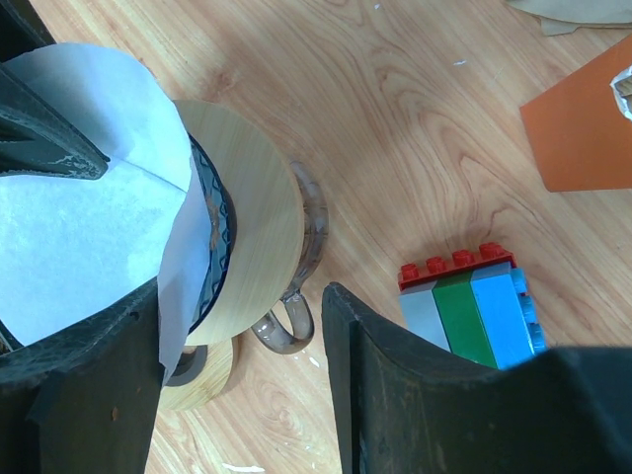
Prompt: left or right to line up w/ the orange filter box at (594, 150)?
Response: Right!

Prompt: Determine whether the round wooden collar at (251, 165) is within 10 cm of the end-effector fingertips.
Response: Yes.

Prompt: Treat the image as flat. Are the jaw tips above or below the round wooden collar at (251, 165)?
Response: The jaw tips appear below the round wooden collar at (251, 165) in the image.

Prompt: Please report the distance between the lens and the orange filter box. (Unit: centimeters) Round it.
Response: Its depth is about 18 cm.

